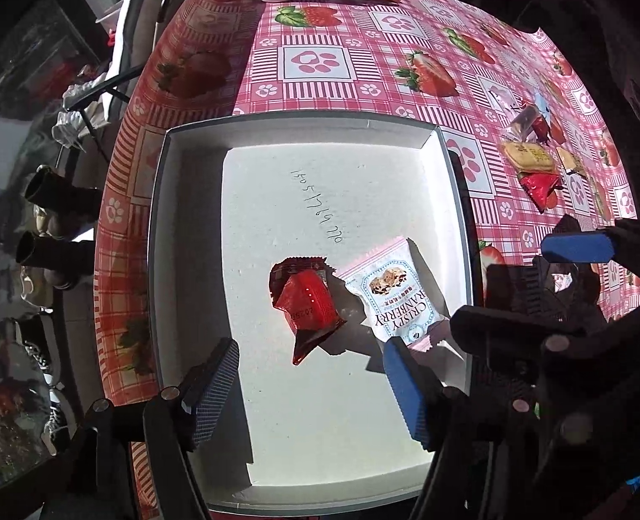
(1) Which is the more faraway one, the red snack packet at (306,301) or the white shallow box at (401,126)?
(1) the red snack packet (2) the white shallow box
Solution: 2
(2) Which is the more faraway one, the white Crispy Cranberry packet at (395,297) or pixel (515,259)?
(1) the white Crispy Cranberry packet at (395,297) (2) pixel (515,259)
Solution: 2
(3) Which is the more faraway one, pixel (366,102) or pixel (421,318)?
(1) pixel (366,102) (2) pixel (421,318)
Solution: 1
(4) Which is the more faraway one, pixel (322,434) or pixel (174,412)?
(1) pixel (322,434) (2) pixel (174,412)
Solution: 1
(5) need distance the white Crispy Cranberry packet at (395,297) to pixel (421,318)
Roughly is fine.
Solution: 1 inch.
